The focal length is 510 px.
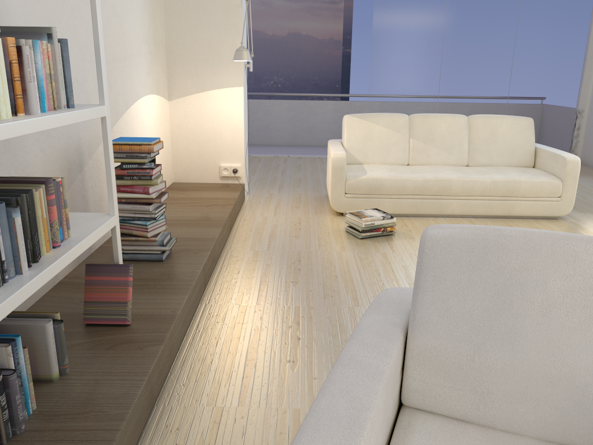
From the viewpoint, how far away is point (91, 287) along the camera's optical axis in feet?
7.32

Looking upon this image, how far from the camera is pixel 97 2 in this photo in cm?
199

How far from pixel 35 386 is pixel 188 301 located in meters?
0.86

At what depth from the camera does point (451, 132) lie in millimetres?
4965

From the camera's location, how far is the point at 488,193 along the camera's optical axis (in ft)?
14.8

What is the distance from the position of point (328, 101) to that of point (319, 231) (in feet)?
15.7

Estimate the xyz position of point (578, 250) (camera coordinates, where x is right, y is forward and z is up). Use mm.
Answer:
(682, 1244, -67)

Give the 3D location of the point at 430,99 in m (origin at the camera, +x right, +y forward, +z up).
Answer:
(1.92, 7.37, 1.76)

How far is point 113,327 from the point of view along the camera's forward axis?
223 cm

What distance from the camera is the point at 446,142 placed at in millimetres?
4957

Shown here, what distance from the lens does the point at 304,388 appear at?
82.4 inches

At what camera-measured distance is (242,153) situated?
4998 mm

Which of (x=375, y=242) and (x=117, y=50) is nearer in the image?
(x=117, y=50)

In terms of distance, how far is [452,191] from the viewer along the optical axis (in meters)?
4.49

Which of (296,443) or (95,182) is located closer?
(296,443)

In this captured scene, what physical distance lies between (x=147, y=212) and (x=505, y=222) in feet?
10.1

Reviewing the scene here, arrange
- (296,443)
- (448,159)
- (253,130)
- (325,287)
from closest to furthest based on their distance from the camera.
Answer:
(296,443) < (325,287) < (448,159) < (253,130)

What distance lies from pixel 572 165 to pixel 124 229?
146 inches

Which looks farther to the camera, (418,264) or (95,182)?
(95,182)

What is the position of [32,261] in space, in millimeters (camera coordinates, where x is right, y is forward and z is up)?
(-854, 1662, -127)

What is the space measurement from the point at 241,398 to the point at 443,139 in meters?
3.68

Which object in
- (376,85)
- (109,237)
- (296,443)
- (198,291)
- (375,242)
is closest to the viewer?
(296,443)

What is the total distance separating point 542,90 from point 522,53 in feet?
2.02
